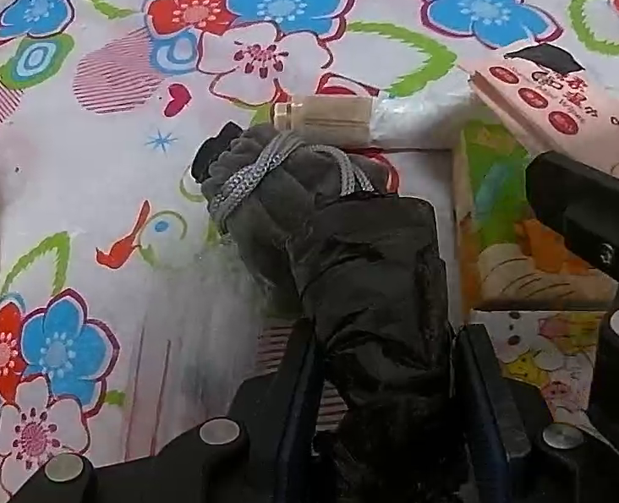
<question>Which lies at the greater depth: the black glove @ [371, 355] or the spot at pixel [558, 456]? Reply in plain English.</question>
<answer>The black glove @ [371, 355] is further away.</answer>
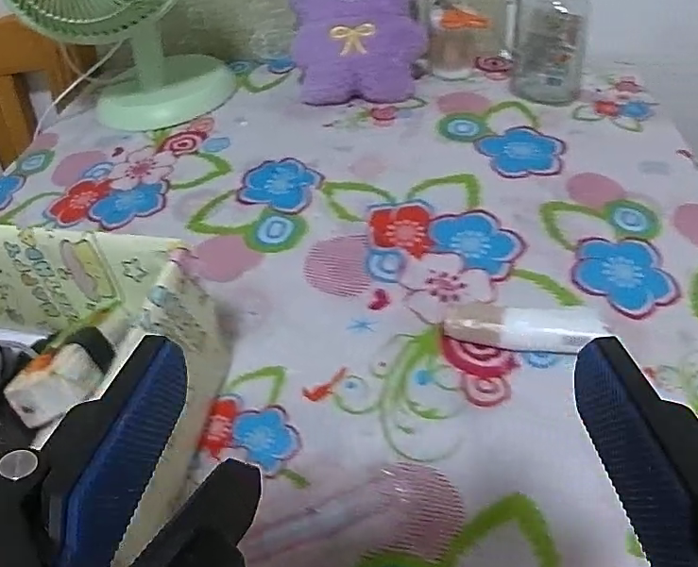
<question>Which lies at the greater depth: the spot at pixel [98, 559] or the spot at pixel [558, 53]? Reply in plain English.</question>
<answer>The spot at pixel [558, 53] is further away.</answer>
